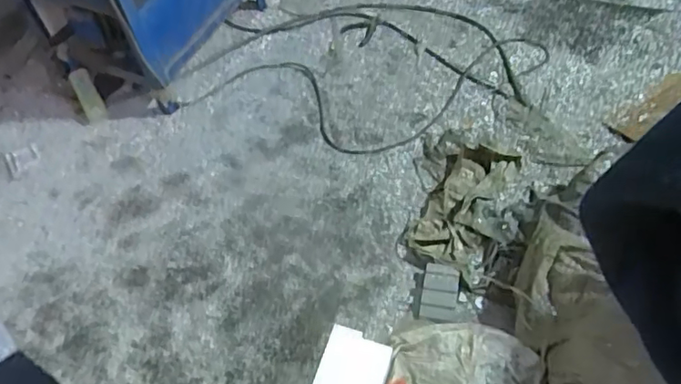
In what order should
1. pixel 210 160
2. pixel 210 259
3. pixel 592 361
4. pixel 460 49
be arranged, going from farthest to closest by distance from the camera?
1. pixel 460 49
2. pixel 210 160
3. pixel 210 259
4. pixel 592 361

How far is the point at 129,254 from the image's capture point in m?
1.355

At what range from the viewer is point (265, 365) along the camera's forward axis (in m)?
1.198

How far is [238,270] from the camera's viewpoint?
1.315m

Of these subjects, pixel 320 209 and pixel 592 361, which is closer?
pixel 592 361

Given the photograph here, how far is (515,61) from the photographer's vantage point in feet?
5.289

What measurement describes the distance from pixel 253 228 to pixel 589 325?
0.738m

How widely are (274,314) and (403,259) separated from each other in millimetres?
299

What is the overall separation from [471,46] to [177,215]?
3.034 ft

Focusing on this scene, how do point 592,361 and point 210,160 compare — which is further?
point 210,160

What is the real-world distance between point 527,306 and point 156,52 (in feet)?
3.351

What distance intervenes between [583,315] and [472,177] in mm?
452

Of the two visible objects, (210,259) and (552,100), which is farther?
(552,100)

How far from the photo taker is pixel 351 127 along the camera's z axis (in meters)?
1.536

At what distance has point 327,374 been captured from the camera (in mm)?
759

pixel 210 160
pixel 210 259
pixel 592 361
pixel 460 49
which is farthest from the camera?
pixel 460 49

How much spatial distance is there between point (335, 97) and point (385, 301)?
60.9 centimetres

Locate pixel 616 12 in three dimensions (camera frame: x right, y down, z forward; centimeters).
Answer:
(78.2, -50.8, 164.4)

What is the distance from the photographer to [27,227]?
4.582ft

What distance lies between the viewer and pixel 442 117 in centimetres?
151.4

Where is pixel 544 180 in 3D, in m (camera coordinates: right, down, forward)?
(0.485, -0.028, 1.392)

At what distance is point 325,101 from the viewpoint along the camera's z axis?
158.7 centimetres

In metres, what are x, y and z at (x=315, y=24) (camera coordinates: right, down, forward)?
(-0.072, -0.480, 1.683)
